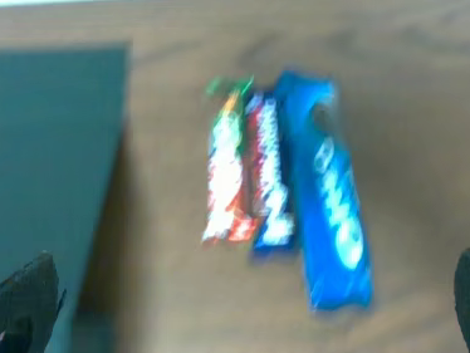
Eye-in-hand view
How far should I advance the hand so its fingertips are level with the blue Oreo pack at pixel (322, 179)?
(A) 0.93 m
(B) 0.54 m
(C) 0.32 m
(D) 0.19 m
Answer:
(D) 0.19 m
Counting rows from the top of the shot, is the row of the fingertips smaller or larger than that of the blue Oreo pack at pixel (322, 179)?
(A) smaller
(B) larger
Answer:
(B) larger
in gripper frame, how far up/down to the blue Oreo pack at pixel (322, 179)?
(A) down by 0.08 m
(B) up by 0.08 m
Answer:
(A) down by 0.08 m
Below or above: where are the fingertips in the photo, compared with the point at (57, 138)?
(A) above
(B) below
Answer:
(B) below
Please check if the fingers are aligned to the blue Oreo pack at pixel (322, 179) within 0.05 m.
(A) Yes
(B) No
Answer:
(B) No
